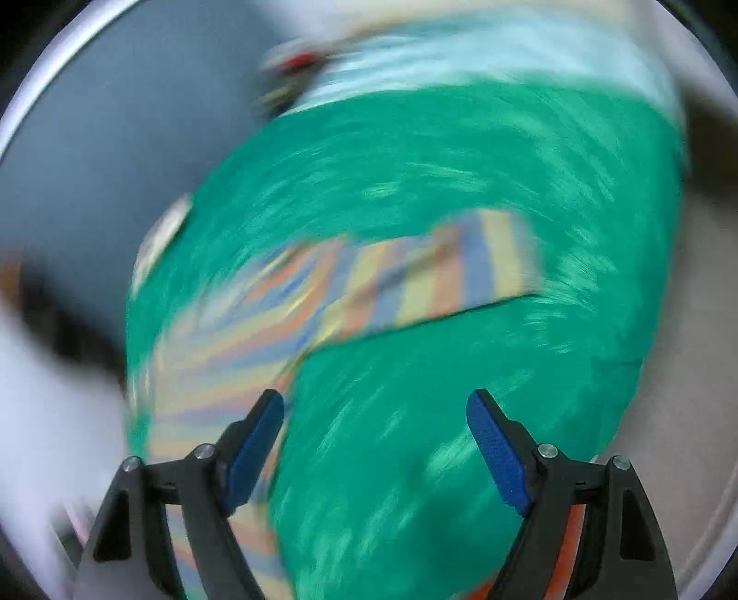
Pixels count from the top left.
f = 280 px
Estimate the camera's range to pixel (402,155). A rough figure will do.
approximately 378 millimetres
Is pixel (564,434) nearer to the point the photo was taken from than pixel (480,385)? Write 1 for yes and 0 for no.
1
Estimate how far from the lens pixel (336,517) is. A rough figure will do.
approximately 172 millimetres
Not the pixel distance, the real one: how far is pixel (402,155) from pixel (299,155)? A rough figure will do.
approximately 326 millimetres
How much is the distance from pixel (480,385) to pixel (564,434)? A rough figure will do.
approximately 70 millimetres
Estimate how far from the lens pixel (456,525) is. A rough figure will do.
approximately 138 millimetres
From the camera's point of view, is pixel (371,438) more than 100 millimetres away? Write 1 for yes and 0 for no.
1
